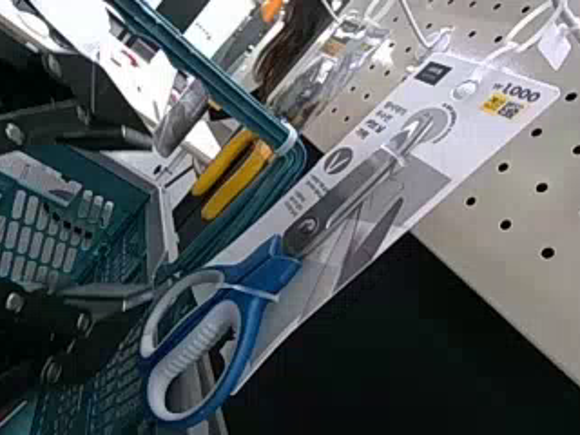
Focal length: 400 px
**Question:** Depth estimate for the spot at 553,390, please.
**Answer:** 7.1 in

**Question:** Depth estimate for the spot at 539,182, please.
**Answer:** 8.7 in

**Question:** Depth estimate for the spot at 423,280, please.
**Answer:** 11.3 in

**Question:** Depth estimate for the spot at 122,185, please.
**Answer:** 13.1 in

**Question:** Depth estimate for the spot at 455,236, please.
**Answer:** 9.6 in

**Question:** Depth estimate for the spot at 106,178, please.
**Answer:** 12.9 in

